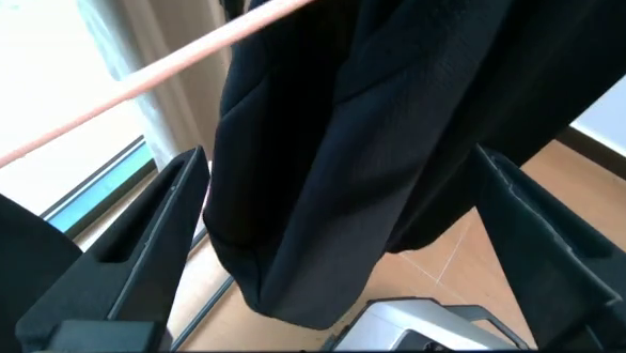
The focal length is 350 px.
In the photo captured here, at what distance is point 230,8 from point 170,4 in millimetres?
241

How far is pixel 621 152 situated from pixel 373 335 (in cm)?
121.9

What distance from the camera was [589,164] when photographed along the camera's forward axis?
138.3 cm

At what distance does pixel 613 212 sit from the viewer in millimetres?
1286

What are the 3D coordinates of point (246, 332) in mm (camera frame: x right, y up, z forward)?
(-198, -460, 1034)

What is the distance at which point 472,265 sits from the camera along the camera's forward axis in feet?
3.837

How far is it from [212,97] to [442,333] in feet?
2.569

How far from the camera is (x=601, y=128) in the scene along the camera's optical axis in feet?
4.195

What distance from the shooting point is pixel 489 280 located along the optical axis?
1145mm

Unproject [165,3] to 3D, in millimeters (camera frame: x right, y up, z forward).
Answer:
(-263, 307, 612)

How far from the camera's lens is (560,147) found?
1420 millimetres

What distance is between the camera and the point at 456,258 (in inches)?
46.45

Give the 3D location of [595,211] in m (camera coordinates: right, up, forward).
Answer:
(1.049, -0.129, 1.286)

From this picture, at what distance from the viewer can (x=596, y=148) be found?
1329 mm

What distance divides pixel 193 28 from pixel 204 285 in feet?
2.466

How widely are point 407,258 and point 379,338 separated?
0.427 metres

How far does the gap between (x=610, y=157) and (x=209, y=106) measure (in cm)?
146.8

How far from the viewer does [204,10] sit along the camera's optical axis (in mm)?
669
